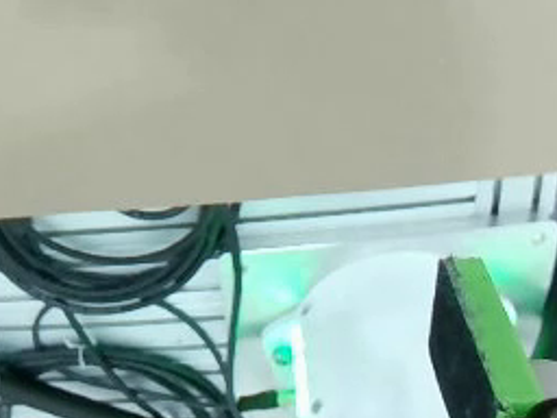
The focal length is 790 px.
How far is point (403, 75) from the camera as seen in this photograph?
31.0 cm

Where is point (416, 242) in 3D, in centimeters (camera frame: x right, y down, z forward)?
(9.5, 2.4, 54.0)

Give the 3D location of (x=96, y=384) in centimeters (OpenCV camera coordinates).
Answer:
(-14.2, 14.2, 61.0)

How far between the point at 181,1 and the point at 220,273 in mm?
292

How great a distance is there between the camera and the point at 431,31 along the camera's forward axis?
299 millimetres

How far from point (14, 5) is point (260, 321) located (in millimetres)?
340

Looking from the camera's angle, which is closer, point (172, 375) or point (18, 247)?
point (18, 247)

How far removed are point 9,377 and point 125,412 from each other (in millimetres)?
96

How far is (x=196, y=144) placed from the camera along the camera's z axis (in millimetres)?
323

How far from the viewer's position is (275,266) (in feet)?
1.781

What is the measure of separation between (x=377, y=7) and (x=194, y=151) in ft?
0.313

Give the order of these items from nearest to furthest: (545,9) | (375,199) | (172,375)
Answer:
(545,9)
(375,199)
(172,375)

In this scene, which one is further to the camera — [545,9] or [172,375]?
[172,375]

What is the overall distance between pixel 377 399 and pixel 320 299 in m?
0.095

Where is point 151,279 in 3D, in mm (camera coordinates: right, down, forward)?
(-87, 50, 541)

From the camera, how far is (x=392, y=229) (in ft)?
1.761

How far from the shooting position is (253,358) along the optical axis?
1.939ft

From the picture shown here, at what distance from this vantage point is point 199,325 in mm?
584

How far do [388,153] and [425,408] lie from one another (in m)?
0.192

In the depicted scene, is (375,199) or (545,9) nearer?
(545,9)

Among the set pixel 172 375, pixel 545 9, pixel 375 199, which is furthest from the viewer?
pixel 172 375

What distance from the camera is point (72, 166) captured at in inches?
12.83

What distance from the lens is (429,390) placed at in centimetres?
46.6
